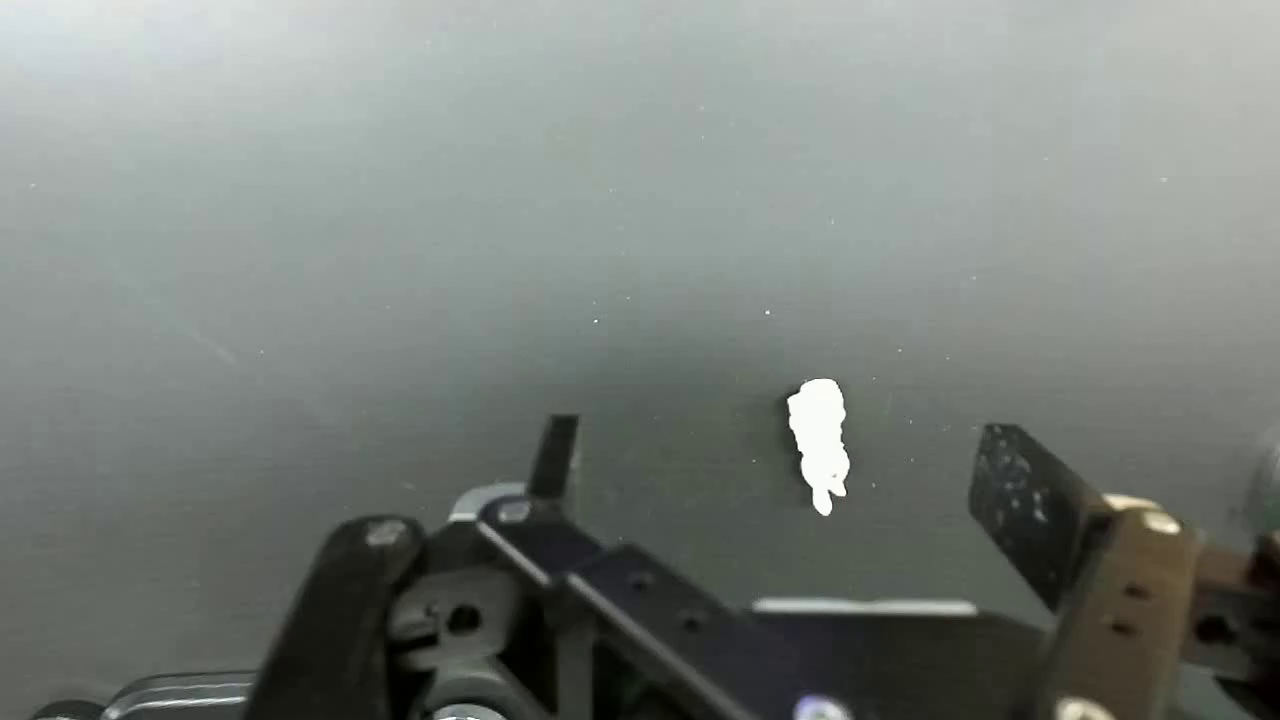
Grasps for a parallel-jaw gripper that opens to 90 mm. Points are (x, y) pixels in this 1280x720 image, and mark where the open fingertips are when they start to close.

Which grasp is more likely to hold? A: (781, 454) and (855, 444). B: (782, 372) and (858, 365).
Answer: A

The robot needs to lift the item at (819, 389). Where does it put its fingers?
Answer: [[782, 450], [853, 436]]

